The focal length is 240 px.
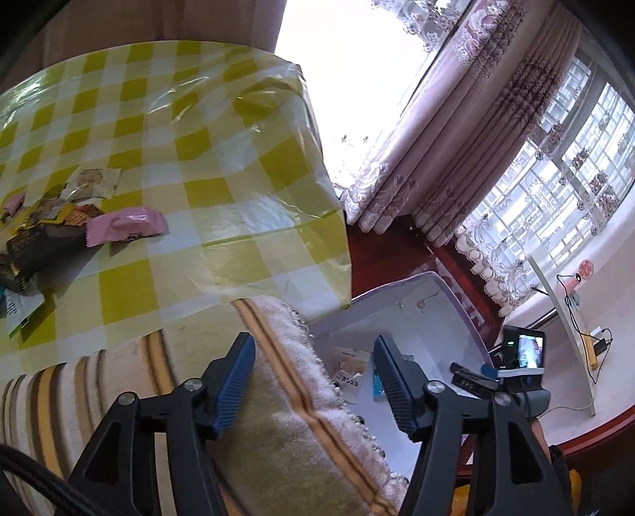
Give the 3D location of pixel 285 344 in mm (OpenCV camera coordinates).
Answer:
(-18, 44, 146)

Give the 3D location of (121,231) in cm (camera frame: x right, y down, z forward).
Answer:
(-18.8, -4.0, 18.2)

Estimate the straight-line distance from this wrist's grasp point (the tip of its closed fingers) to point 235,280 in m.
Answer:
0.119

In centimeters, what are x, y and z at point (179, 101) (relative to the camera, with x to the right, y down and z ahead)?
(-24.0, -30.6, 30.9)

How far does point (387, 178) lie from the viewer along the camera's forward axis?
1026mm

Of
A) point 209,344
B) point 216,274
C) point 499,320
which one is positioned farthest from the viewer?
point 499,320

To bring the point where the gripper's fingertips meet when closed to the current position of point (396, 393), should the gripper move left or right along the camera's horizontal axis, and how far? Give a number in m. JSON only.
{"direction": "right", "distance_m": 0.031}

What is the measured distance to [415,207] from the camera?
1578 mm

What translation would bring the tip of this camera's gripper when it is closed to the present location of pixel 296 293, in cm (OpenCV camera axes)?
(-1.7, -1.4, 10.7)

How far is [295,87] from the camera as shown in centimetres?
26.6

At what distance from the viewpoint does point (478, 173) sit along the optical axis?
1178mm

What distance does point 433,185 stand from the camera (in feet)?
4.623

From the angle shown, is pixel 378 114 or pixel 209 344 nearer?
pixel 209 344

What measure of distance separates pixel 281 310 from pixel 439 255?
6.004ft

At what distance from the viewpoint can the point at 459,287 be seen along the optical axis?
5.323ft

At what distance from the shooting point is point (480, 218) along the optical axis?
1.408 meters

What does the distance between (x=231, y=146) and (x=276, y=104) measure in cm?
8.5

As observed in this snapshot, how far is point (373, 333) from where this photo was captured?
1.306ft

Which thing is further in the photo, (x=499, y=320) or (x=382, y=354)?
(x=499, y=320)

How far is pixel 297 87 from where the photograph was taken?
268 mm

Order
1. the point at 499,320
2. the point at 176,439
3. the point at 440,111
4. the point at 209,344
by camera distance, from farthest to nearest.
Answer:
the point at 499,320 → the point at 440,111 → the point at 209,344 → the point at 176,439

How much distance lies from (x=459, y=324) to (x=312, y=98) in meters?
0.919

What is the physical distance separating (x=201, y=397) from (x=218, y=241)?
7.73 inches

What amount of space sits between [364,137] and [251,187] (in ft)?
3.239

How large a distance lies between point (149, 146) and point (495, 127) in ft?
5.513

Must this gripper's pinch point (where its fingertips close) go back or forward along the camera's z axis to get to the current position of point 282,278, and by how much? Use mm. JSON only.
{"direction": "forward", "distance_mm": 111}

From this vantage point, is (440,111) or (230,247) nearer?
(230,247)
